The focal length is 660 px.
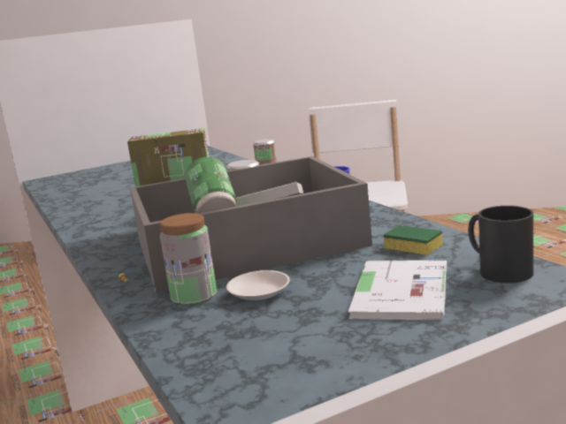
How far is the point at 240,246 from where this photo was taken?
1.146 metres

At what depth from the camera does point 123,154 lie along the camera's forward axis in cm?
229.3

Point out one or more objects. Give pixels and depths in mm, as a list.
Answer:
- book [401,291]: 990 mm
- box [271,194]: 1203 mm
- sponge [413,239]: 1153 mm
- bowl [258,284]: 1094 mm

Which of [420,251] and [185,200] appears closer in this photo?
[420,251]

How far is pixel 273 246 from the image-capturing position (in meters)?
1.164

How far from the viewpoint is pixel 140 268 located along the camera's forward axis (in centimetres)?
124.7

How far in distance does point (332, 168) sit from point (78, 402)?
1.573 metres

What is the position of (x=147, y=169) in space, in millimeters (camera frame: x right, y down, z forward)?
(-287, -91, 1400)

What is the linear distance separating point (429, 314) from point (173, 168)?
69.3cm

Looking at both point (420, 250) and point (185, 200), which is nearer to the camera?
point (420, 250)

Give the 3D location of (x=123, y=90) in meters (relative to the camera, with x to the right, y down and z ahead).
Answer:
(-0.542, -0.413, 2.248)

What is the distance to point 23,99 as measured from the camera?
211.2 centimetres

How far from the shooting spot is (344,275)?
43.45 inches

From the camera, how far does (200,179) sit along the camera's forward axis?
1161mm

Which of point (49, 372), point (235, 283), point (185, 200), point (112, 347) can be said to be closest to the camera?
point (235, 283)

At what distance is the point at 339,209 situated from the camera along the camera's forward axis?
1184 millimetres

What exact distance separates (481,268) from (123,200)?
104.0cm

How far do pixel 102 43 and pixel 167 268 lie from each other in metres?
1.372
